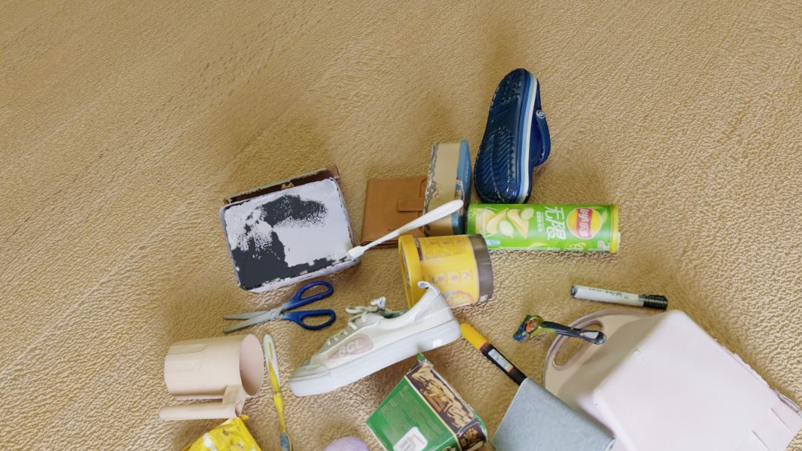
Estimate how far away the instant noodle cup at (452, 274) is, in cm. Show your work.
Edges: (401, 272), (493, 273)
Actual size across the view ≈ 12.7 cm
Size in pixels = √((493 - 401)² + (273 - 272)²) = 92 px
Focal length ≈ 680 px
Depth = focal length · actual size / size in pixels = 680 · 12.7 / 92 = 93.9 cm
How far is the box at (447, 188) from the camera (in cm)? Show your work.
Edges: (451, 142), (443, 236)
Actual size across the view ≈ 14.3 cm
Size in pixels = √((451 - 443)² + (236 - 142)²) = 94 px
Depth = focal length · actual size / size in pixels = 680 · 14.3 / 94 = 103.4 cm
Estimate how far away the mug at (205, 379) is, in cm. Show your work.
Edges: (164, 377), (263, 377)
Actual size across the view ≈ 13.0 cm
Size in pixels = 263 - 164 = 99 px
Depth = focal length · actual size / size in pixels = 680 · 13.0 / 99 = 89.3 cm
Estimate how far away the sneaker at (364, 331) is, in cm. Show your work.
Edges: (289, 387), (449, 305)
Actual size across the view ≈ 22.7 cm
Size in pixels = √((449 - 289)² + (387 - 305)²) = 180 px
Depth = focal length · actual size / size in pixels = 680 · 22.7 / 180 = 85.8 cm
